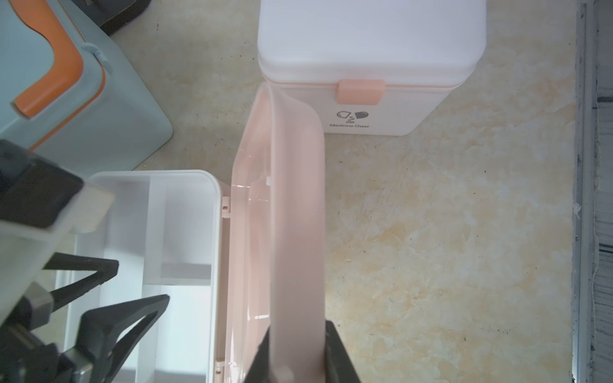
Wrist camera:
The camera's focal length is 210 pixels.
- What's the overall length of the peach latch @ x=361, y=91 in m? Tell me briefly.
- Lengthwise, the peach latch @ x=361, y=91 comes in at around 0.046 meters.
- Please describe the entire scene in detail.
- The photograph looks down on a beige, marble-patterned surface holding several plastic storage boxes, including a closed white box with a small peach latch and a blue-grey container with an orange handle. In the lower left, a white box with an interior divider stands open, its pale pink lid raised upright. Black gripper fingers extend into the view from the left edge and the bottom.
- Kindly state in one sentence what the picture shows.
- The picture shows black robotic grippers around an open, compartmented white plastic box with a pale pink lid, with other storage containers nearby on a beige, mottled surface.
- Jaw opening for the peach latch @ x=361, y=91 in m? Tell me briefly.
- The peach latch @ x=361, y=91 has a width of 0.026 meters.
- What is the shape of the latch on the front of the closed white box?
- Roughly rectangular.
